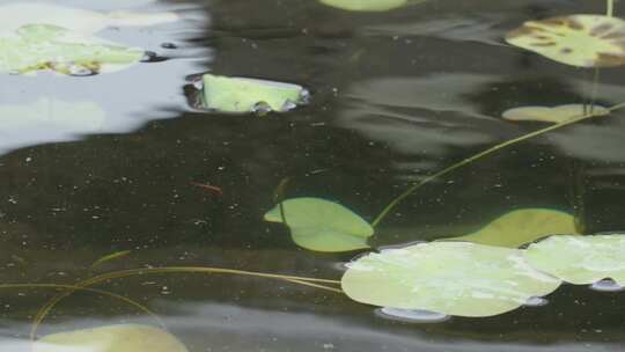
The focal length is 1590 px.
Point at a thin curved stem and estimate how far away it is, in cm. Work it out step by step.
Location: (174, 269)
Edges: (35, 315), (338, 280)
Size in the image = √((338 − 35)² + (315 − 280)²) = 305 px
Physical size ≈ 16.0 cm
Depth = focal length × physical size ÷ size in the image = 1590 × 16.0 ÷ 305 = 83.4 cm
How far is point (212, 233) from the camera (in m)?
0.901
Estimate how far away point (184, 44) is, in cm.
112.5
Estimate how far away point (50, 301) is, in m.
0.844
